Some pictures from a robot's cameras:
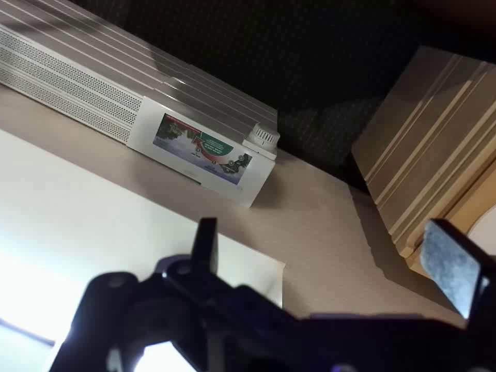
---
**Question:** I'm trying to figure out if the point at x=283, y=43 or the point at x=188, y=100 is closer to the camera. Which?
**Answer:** point at x=188, y=100

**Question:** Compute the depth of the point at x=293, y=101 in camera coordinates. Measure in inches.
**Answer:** 55.1

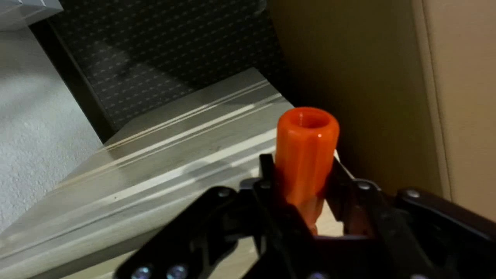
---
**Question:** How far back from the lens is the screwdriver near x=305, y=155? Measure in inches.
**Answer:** 5.2

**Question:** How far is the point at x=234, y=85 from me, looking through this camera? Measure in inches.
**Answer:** 26.3

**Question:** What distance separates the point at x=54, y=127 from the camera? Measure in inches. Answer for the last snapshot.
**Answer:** 27.1

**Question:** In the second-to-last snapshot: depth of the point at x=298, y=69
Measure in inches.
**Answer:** 53.2

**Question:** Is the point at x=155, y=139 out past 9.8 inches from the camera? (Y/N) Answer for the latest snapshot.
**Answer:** Y

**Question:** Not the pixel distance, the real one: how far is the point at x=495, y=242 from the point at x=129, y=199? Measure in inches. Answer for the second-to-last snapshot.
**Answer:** 26.2

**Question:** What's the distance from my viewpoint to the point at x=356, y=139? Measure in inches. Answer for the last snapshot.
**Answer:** 17.6

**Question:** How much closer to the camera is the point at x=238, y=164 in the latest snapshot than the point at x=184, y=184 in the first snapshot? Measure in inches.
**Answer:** 22.3

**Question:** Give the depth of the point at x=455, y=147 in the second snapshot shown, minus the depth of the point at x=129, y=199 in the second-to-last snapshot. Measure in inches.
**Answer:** -17.0

